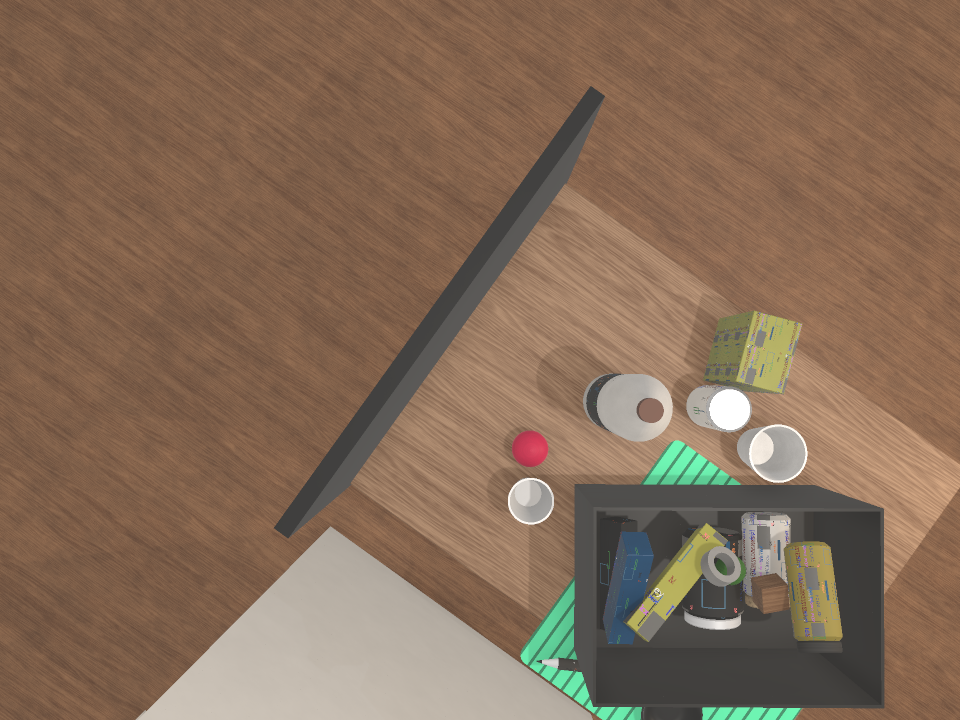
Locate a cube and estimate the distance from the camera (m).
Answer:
(770, 593), 1.110 m

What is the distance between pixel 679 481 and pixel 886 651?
3.927ft

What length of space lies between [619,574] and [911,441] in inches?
21.15

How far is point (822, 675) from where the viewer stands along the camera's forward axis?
3.813 feet

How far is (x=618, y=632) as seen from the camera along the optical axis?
3.849ft

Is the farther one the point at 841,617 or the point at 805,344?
the point at 805,344

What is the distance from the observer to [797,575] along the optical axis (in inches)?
42.90

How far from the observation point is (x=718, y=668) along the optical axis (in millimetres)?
1188

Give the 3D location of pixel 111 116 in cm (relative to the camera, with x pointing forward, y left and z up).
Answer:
(209.6, 95.1, 62.9)

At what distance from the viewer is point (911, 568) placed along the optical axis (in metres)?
2.070

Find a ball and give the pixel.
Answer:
(529, 448)

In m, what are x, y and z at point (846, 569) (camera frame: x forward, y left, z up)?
(1.162, -0.524, -0.300)

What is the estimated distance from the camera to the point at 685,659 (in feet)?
4.019

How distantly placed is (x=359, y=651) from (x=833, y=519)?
851mm

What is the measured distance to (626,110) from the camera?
209.1 centimetres

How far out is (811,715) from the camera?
2065mm

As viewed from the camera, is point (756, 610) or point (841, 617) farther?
point (756, 610)

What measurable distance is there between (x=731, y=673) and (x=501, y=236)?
728 mm

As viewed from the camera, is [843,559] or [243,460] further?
[243,460]
